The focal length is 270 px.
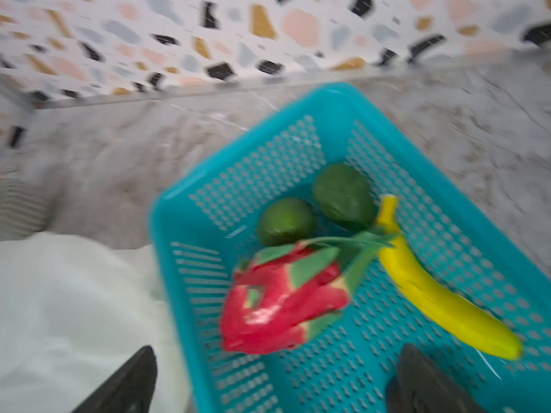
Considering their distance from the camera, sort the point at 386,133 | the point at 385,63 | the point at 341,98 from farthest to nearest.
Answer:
the point at 385,63, the point at 341,98, the point at 386,133

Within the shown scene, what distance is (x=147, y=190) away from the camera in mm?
448

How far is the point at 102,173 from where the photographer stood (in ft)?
1.62

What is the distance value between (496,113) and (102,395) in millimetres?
449

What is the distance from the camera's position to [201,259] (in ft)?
1.03

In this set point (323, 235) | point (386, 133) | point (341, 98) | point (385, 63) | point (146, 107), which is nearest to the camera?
point (386, 133)

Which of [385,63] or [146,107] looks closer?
[385,63]

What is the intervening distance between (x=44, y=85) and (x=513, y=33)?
90.1 cm

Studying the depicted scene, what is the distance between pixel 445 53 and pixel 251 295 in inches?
17.39

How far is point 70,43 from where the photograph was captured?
0.50 m

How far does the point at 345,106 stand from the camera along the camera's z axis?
0.928 ft

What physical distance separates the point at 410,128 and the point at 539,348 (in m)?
0.26

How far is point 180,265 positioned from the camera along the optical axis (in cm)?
27.5

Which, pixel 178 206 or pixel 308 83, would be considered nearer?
pixel 178 206

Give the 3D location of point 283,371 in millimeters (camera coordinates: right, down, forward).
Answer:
(9, 168, 286)

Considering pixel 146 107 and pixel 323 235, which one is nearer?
pixel 323 235

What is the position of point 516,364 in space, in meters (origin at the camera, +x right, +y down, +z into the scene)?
(0.205, 0.125, 0.221)

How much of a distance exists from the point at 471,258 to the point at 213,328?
0.24 metres

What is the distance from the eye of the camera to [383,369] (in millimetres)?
266

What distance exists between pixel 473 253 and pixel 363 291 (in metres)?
0.12

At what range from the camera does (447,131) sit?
1.124 feet

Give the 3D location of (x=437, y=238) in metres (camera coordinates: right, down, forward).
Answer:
(0.149, 0.028, 0.241)

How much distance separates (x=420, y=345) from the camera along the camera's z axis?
10.45 inches
